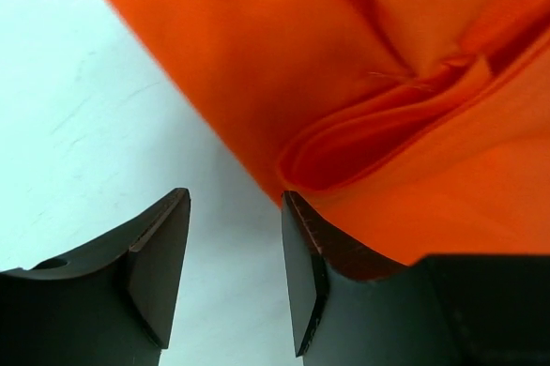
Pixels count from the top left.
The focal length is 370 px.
<question>gripper pushed 20 millimeters where it points... still short of the orange t-shirt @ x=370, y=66? (Y/N)</question>
<answer>Y.</answer>
<question>Left of the end effector or right of it, where's the orange t-shirt?</question>
<answer>Right.</answer>
